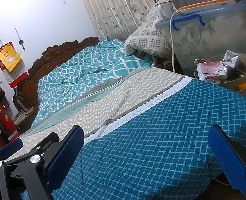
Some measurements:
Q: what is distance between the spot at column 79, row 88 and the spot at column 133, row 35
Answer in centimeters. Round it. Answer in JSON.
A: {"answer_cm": 61}
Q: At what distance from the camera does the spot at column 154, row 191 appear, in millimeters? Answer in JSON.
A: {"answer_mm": 211}
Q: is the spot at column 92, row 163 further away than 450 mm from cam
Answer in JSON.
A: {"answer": false}
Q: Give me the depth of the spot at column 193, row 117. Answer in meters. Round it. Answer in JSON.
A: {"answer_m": 0.31}
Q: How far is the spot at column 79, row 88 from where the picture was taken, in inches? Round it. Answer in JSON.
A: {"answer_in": 49}
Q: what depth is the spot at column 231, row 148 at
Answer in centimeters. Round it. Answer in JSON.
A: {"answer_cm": 7}
